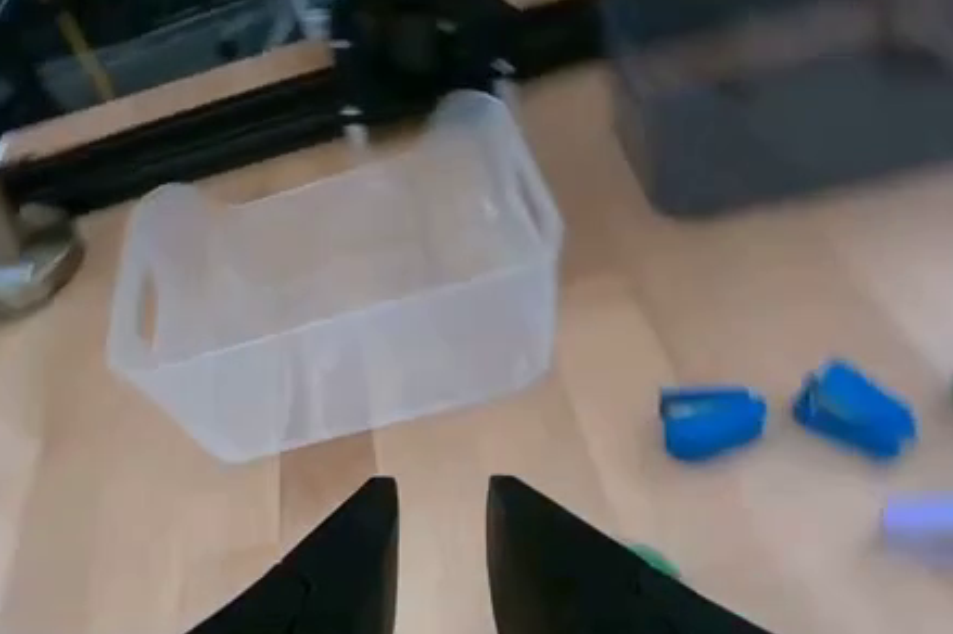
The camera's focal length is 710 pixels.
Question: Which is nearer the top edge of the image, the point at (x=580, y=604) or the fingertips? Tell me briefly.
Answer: The fingertips are nearer the top of the image than the point at (x=580, y=604).

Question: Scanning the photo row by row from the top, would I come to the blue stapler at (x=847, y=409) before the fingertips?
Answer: Yes.

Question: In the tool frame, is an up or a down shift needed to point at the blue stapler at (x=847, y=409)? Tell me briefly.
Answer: Shift down.

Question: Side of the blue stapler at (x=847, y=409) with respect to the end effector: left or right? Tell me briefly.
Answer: It's right for the blue stapler at (x=847, y=409).

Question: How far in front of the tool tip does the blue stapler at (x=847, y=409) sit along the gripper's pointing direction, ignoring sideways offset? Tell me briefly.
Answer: Something like 147 millimetres.

